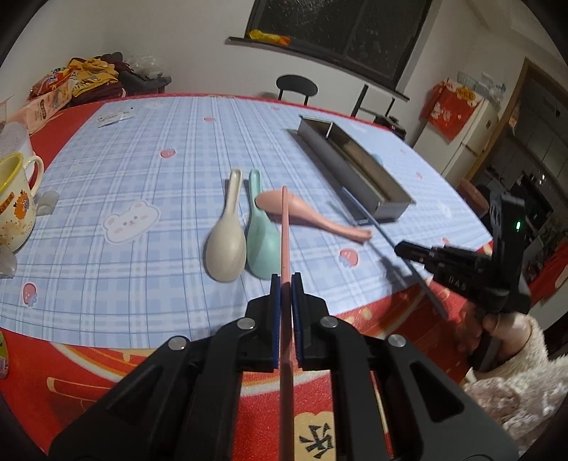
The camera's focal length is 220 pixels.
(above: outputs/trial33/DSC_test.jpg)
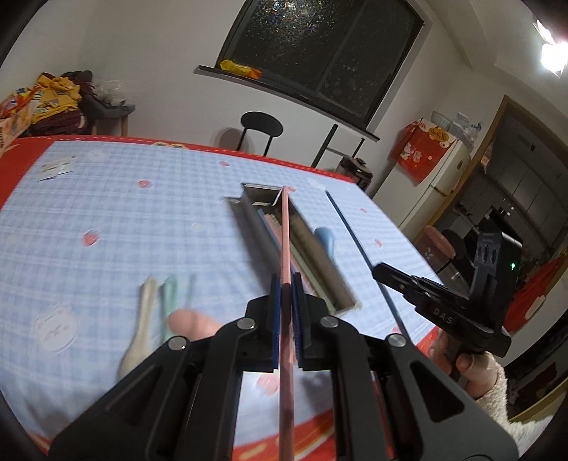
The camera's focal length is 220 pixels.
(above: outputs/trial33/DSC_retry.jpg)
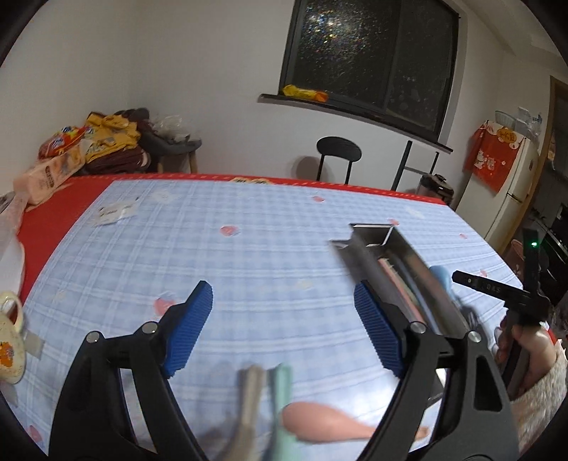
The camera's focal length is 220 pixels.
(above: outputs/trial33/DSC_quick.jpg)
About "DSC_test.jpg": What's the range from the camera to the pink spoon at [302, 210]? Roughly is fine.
About 25 cm.
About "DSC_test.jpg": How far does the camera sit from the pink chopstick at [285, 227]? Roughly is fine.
About 16 cm.
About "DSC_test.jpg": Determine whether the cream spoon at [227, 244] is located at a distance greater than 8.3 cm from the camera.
Yes
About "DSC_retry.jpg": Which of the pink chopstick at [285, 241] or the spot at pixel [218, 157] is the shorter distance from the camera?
That's the pink chopstick at [285, 241].
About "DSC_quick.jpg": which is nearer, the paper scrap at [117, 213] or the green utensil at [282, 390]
The green utensil is closest.
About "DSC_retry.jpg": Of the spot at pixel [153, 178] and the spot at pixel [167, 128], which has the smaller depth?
The spot at pixel [153, 178] is the nearer one.
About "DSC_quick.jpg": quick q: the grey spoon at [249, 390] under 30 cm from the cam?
Yes
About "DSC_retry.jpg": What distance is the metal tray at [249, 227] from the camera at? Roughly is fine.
Somewhere near 38 cm.
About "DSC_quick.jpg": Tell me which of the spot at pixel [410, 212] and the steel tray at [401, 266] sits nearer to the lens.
It's the steel tray at [401, 266].
